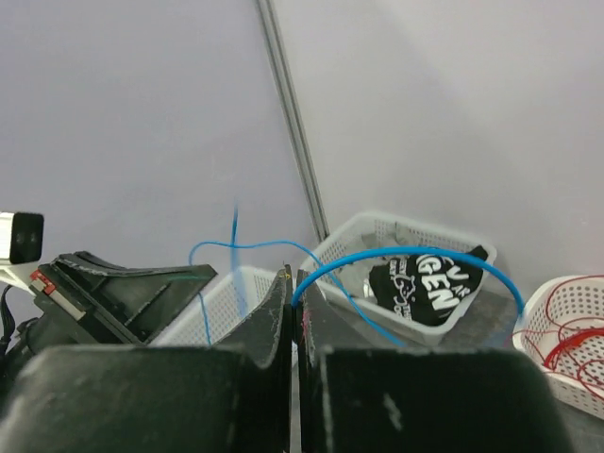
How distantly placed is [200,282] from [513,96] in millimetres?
552

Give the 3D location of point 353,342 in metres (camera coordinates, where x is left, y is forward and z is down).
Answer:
(-0.011, 0.077, 0.024)

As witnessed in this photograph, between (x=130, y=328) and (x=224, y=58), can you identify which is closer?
(x=130, y=328)

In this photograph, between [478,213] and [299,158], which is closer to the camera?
[478,213]

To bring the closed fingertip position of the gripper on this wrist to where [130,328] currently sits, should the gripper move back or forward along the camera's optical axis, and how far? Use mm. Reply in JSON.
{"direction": "forward", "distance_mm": 143}

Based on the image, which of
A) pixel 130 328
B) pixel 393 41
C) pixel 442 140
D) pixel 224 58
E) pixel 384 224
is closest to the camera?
pixel 130 328

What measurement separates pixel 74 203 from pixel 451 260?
695mm

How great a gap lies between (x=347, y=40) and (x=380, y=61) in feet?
0.26

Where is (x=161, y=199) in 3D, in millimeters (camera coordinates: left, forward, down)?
(273, 727, -55)

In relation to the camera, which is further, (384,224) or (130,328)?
(384,224)

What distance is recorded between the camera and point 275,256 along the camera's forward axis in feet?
3.27

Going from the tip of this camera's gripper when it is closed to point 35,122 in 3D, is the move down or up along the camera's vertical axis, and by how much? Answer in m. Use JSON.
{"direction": "up", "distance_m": 0.179}

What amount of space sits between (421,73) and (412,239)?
1.165ft

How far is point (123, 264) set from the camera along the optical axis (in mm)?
701

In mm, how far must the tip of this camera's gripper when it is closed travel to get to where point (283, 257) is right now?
875

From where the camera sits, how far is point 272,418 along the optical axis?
0.187 feet

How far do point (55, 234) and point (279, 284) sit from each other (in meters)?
0.62

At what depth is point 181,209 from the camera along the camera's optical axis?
76.3 centimetres

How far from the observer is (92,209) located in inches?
25.17

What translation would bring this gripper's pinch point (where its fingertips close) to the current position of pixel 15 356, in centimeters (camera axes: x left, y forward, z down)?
(21.8, 13.3, 7.9)

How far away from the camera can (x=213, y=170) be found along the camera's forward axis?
0.80 m

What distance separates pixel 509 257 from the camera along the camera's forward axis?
2.434 ft

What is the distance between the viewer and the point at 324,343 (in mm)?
77

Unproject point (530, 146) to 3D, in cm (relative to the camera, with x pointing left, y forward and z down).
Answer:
(-37.6, 59.6, -13.2)

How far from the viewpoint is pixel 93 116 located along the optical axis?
605 millimetres

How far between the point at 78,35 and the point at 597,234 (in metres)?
0.89

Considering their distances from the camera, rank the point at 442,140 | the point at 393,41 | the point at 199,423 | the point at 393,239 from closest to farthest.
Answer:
the point at 199,423
the point at 393,41
the point at 442,140
the point at 393,239
